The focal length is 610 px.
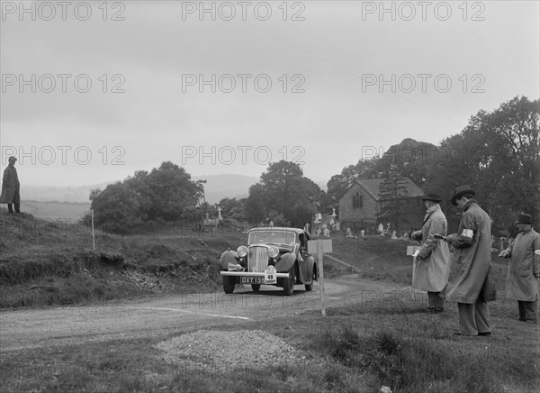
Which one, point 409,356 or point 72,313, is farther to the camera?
point 72,313

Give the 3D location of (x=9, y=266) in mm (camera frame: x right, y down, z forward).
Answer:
(-6302, 1687, 14797)

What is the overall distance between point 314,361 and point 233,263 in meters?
9.10

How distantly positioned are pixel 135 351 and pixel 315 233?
180ft

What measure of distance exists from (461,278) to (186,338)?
14.4ft

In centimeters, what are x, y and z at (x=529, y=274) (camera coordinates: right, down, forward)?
(542, 163, 1277)

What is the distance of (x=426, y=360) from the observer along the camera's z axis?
26.4 feet

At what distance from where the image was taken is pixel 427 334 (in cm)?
930

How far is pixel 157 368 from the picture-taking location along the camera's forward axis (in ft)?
20.5

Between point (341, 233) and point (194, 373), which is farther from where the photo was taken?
point (341, 233)

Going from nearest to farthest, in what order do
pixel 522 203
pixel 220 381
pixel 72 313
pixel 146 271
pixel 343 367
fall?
pixel 220 381 → pixel 343 367 → pixel 72 313 → pixel 146 271 → pixel 522 203

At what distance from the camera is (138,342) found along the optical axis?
7270 millimetres

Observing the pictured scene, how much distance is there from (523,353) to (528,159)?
56391 millimetres

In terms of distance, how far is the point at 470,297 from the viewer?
30.0 ft

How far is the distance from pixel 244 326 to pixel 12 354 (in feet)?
10.8

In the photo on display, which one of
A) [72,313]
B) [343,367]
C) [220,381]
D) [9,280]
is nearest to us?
[220,381]

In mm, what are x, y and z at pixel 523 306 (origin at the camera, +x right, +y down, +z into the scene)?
(5296, 2305, 12789)

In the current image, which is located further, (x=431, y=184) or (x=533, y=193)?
(x=431, y=184)

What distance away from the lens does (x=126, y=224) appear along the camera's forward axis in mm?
45594

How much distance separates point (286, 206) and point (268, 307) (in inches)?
1925

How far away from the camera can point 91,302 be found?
46.6ft

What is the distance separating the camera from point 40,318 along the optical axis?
10125 millimetres

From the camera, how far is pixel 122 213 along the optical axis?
46.5 m
